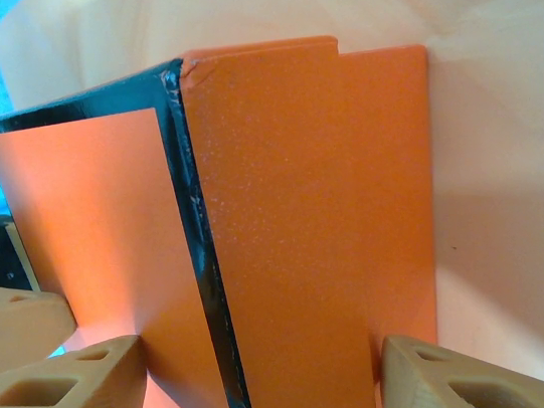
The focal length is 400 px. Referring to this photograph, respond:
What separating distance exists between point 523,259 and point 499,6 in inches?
2.19

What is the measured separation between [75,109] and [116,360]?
0.049m

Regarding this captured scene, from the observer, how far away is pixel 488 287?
0.101 metres

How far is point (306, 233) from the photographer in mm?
66

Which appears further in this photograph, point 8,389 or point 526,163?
point 526,163

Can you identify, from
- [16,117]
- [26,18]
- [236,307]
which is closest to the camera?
[236,307]

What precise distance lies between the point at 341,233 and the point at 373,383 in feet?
0.128

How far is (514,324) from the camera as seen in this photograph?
100mm

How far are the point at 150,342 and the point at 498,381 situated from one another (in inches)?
2.74

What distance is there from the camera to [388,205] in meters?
0.089

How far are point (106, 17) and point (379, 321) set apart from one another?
0.612 feet

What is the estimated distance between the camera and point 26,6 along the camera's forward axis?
0.851ft

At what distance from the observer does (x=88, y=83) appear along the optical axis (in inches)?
9.05

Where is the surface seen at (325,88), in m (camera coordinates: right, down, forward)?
(0.008, -0.018, 0.063)

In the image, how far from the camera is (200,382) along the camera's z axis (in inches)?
2.90

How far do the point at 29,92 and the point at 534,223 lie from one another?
1.176ft

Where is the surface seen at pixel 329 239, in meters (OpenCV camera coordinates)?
(0.010, 0.006, 0.070)

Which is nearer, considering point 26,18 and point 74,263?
point 74,263

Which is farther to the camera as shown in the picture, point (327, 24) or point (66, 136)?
point (327, 24)

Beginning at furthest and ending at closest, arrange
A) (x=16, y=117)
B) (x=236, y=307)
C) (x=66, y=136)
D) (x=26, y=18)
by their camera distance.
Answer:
1. (x=26, y=18)
2. (x=16, y=117)
3. (x=66, y=136)
4. (x=236, y=307)

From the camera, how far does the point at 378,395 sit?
0.090m

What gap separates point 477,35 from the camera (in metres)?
0.085

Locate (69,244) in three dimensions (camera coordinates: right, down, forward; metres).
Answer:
(-0.057, 0.011, 0.109)
